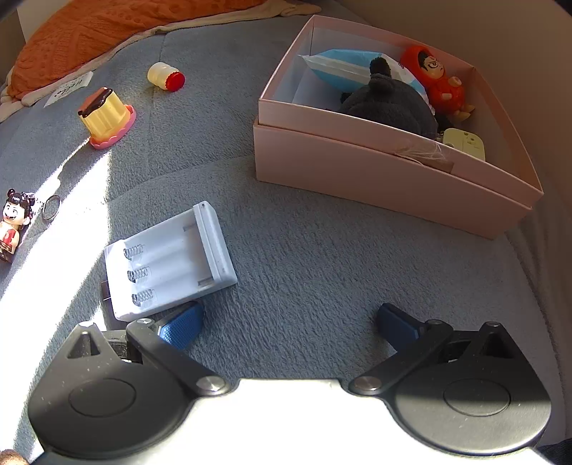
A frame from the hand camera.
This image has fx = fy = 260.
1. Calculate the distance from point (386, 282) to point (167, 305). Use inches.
around 5 inches
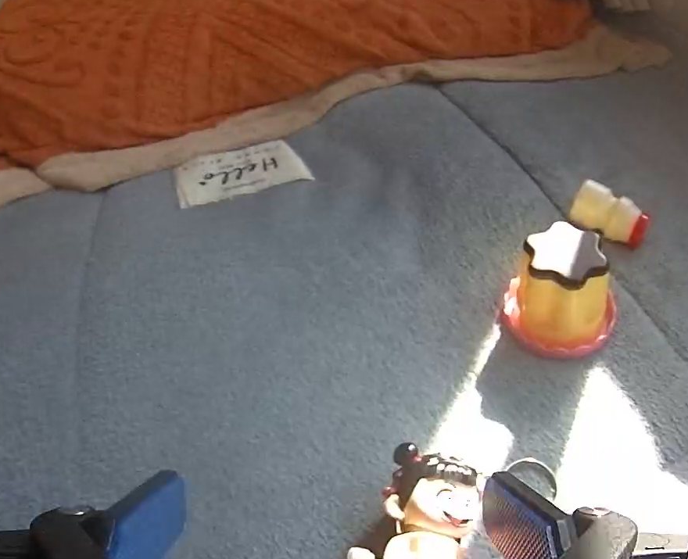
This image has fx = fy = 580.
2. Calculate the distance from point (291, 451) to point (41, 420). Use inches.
around 4 inches
